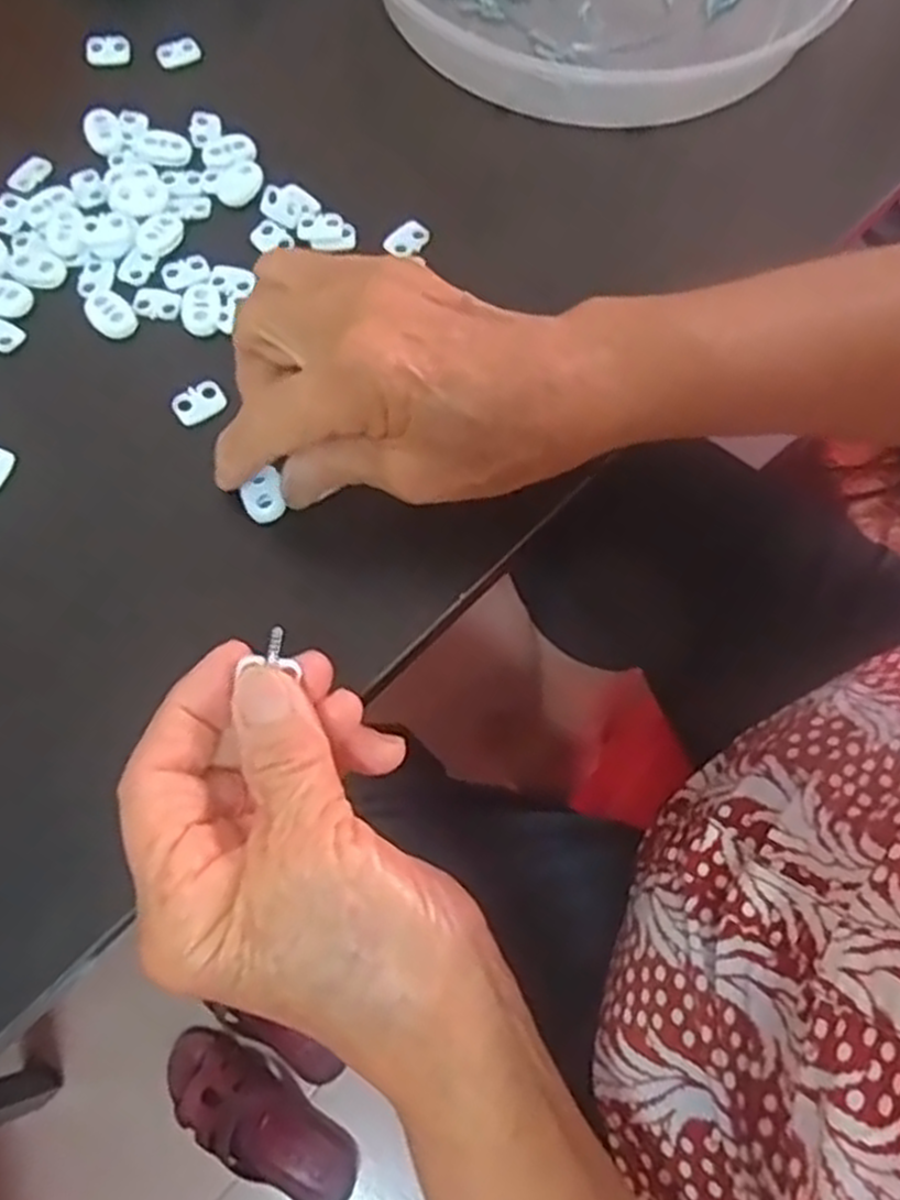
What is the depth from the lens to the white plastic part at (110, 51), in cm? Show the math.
Edge pixels: (84, 51), (131, 51)
Actual span across the view ≈ 2.2 cm
Span in the image = 131 − 84 = 47 px
Focal length ≈ 860 px
Distance from the camera = focal length × actual span ÷ span in the image = 860 × 2.2 ÷ 47 = 40.3 cm
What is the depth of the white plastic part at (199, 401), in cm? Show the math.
Edge pixels: (174, 415), (222, 390)
Actual span across the view ≈ 2.1 cm
Span in the image = √((222 − 174)² + (415 − 390)²) = 54 px
Distance from the camera = focal length × actual span ÷ span in the image = 860 × 2.1 ÷ 54 = 33.4 cm
